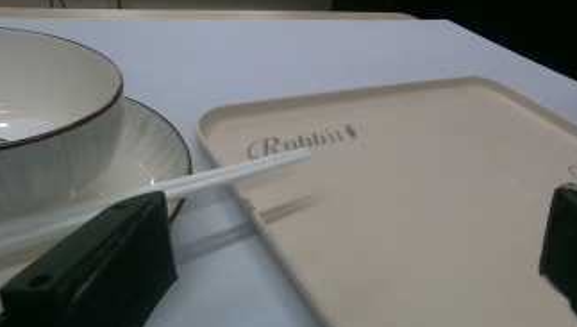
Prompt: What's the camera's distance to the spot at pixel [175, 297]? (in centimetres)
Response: 18.0 centimetres

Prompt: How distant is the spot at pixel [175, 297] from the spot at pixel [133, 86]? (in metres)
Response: 0.207 metres

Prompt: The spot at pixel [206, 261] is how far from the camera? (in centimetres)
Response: 20.0 centimetres

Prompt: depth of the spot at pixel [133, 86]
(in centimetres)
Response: 32.9 centimetres

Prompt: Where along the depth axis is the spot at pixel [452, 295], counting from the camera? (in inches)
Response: 7.9 inches

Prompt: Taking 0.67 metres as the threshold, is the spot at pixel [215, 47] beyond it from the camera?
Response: no

